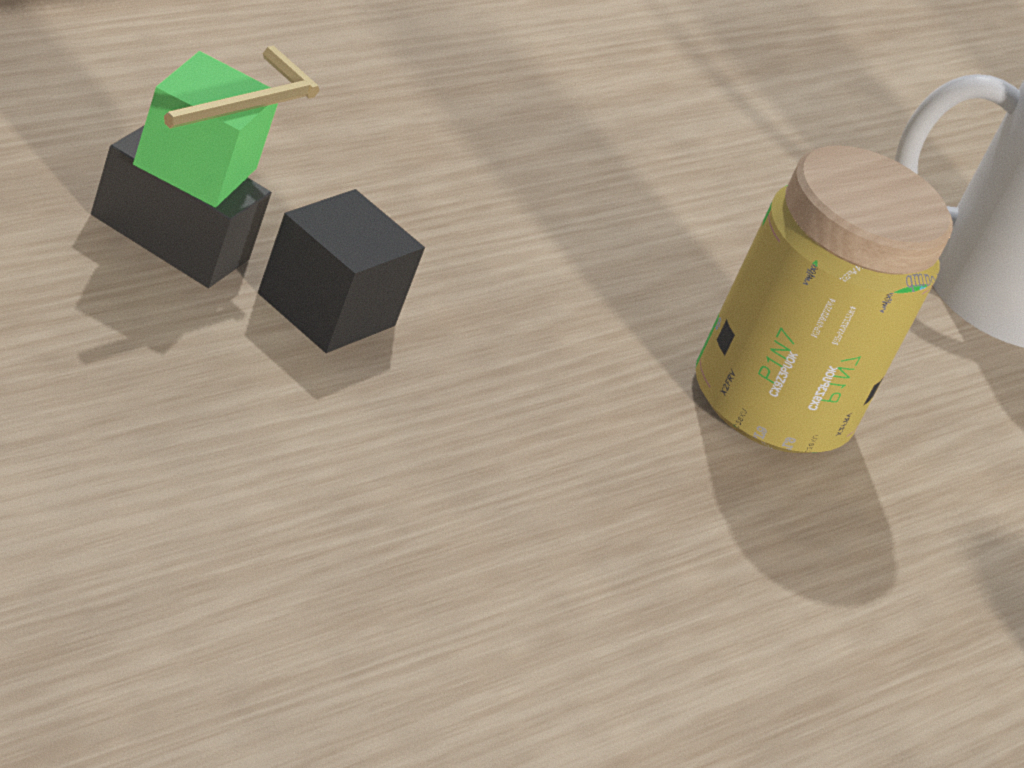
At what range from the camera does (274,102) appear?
955mm

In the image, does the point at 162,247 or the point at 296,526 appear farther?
the point at 162,247

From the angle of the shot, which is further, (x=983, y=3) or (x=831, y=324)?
(x=983, y=3)

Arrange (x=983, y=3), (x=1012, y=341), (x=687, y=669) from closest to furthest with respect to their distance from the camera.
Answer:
1. (x=687, y=669)
2. (x=1012, y=341)
3. (x=983, y=3)

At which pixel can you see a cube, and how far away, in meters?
[340,270], 0.949 meters

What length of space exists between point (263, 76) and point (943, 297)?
305 millimetres

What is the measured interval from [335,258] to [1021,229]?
0.315 m

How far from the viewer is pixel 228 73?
3.159 ft

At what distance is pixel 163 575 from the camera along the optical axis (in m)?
0.849

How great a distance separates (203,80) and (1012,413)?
36.5cm

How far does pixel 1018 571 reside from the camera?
1.002 metres

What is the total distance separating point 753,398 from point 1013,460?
0.426 feet

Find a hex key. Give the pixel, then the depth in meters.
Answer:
[252, 98], 0.945 meters

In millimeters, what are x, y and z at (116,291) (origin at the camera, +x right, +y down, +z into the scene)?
(-143, -33, 955)

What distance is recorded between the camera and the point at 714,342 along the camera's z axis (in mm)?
1009

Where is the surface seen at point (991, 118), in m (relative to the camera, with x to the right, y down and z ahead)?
(0.233, -0.129, 1.283)

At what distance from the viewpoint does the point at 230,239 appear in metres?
0.965

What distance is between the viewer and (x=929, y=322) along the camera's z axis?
3.673ft

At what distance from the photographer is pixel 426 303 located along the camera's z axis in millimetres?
1011
